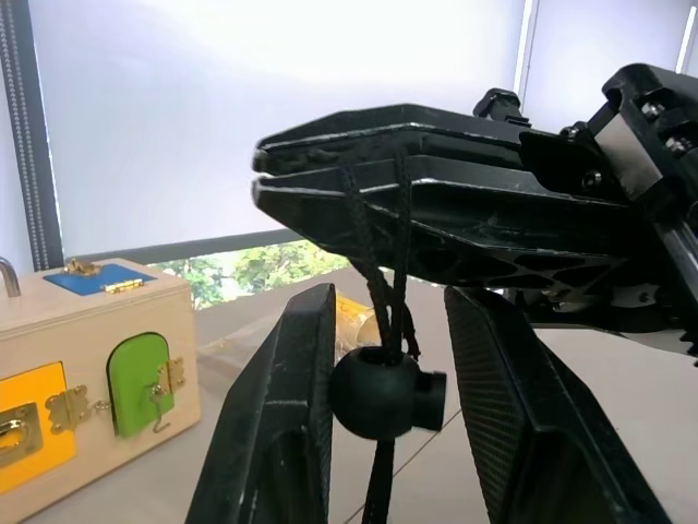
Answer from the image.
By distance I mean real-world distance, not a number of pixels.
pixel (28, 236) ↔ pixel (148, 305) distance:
42.4cm
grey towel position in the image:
Not visible
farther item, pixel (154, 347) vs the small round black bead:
Pixel (154, 347)
